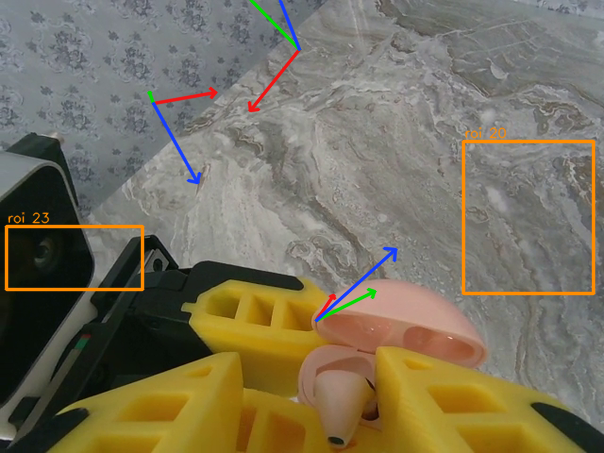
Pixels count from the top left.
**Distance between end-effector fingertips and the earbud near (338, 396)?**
10 millimetres

